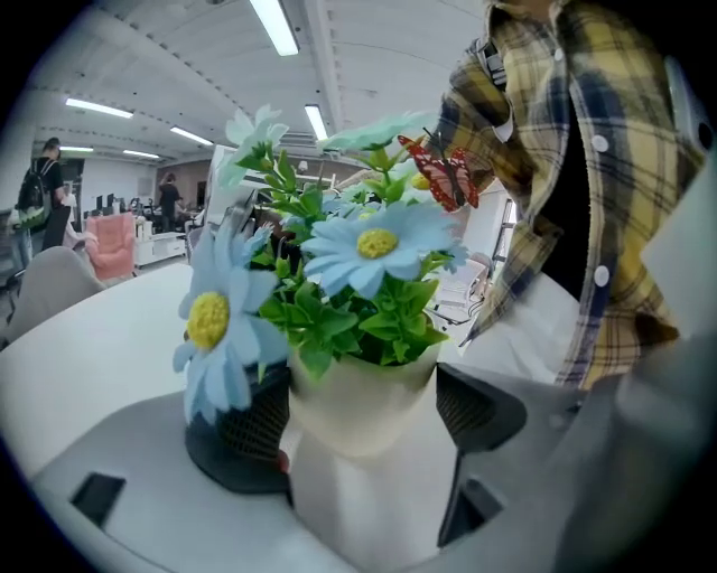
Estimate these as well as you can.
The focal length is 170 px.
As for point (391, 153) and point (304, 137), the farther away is point (391, 153).
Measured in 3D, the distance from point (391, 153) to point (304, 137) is 2.08 m.
